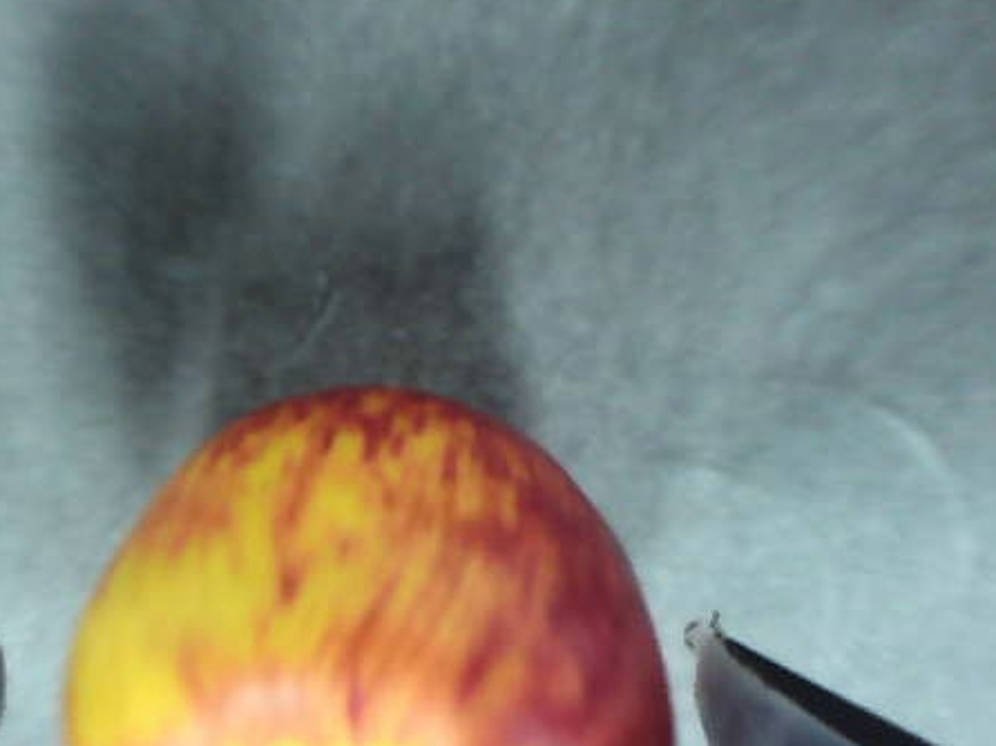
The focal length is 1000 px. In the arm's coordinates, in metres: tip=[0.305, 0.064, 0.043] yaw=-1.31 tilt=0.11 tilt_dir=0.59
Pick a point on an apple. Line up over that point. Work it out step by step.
Apple: pixel (369, 680)
Going straight down, the gripper lands at: (362, 658)
Offset right in the image ~ 0.002 m
Offset up in the image ~ 0.016 m (measured parallel to the ground, though from here the point appears below the landing spot)
Image right, in the arm's axes = (cos(yaw), sin(yaw)) = (cos(-1.31), sin(-1.31)) = (0.258, -0.966)
Image up, in the arm's axes = (-sin(yaw), cos(yaw)) = (0.966, 0.258)
Move = offset right * image right + offset up * image up = 0.002 * (0.258, -0.966) + 0.016 * (0.966, 0.258) = (0.016, 0.002) m
New position = tip + move = (0.305, 0.064) + (0.016, 0.002) = (0.321, 0.066) m
Length of the move = sqrt(0.016**2 + 0.002**2) = 0.016 m
Lined up before the move (within 0.02 m)? 0.016 < 0.02, so yes
